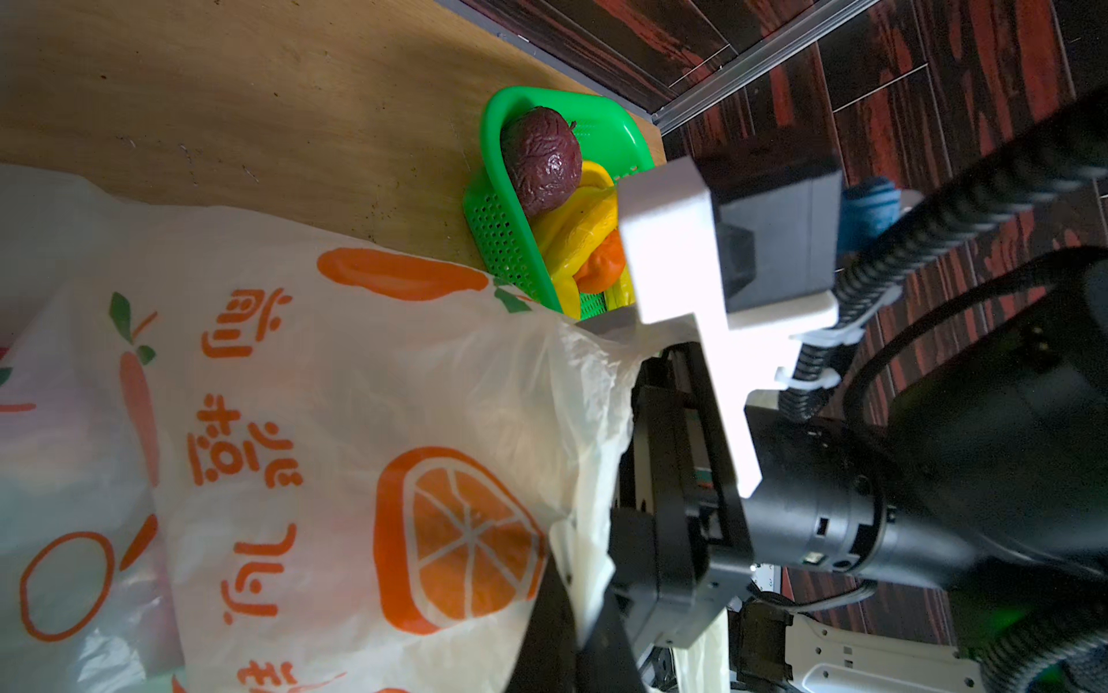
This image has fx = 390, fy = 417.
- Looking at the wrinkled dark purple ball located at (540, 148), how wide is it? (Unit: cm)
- 6cm
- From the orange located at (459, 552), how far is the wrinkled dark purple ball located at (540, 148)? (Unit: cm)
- 28cm
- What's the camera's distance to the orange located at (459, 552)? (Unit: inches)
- 4in
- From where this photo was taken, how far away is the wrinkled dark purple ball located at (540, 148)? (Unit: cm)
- 30cm
